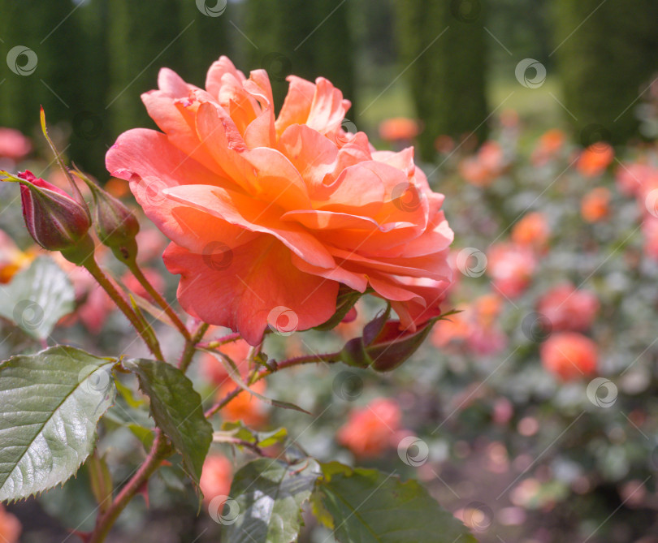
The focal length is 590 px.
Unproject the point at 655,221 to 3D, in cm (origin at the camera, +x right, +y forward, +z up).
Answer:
(93, 167, 14)

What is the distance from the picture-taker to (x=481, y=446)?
1.70 metres

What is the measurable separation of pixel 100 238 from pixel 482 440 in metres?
1.46

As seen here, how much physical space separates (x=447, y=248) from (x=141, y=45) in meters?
6.09

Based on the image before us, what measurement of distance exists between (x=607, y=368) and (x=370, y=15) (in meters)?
19.7

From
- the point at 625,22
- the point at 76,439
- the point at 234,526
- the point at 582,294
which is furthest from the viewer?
the point at 625,22

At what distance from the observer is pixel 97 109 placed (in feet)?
20.4

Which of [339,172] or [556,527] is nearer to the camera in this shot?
[339,172]

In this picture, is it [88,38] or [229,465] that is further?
[88,38]

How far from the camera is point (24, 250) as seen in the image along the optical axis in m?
1.92

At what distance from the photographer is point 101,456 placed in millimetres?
548

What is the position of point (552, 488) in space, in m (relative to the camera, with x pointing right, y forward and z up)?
(0.66, 1.74, -0.64)

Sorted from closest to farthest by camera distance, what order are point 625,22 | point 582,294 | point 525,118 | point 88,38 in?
1. point 582,294
2. point 625,22
3. point 88,38
4. point 525,118

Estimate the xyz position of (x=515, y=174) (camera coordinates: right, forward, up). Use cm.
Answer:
(101, 318, 53)

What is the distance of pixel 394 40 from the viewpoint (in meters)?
18.9

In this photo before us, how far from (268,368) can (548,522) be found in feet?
6.13

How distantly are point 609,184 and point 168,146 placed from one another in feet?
8.40

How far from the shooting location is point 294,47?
5195 mm

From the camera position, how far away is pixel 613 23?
488 centimetres

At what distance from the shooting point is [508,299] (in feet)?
6.41

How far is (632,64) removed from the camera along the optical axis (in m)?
4.94

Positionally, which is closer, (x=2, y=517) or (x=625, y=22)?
(x=2, y=517)

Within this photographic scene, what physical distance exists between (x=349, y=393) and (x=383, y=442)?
195 mm
